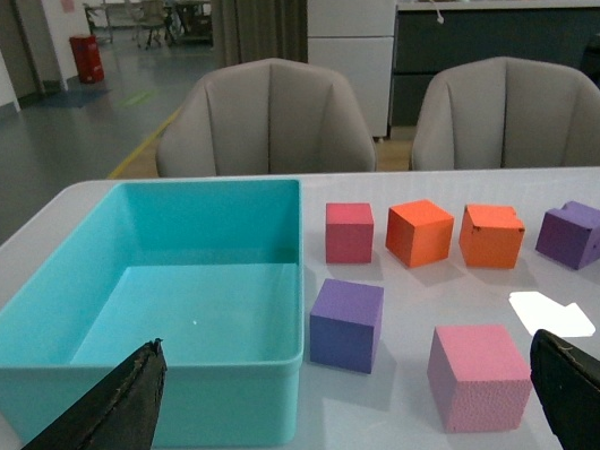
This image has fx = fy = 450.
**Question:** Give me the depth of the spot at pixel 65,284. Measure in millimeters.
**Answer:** 424 millimeters.

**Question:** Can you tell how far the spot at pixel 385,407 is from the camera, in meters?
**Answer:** 0.381 meters.

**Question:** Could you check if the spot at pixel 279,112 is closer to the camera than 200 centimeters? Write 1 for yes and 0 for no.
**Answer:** 1

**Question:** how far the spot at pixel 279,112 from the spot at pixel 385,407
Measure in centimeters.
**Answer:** 78.6 centimeters.

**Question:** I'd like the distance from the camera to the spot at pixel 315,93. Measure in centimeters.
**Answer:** 101.9 centimeters.

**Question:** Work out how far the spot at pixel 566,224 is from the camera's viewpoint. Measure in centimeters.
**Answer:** 54.6 centimeters.

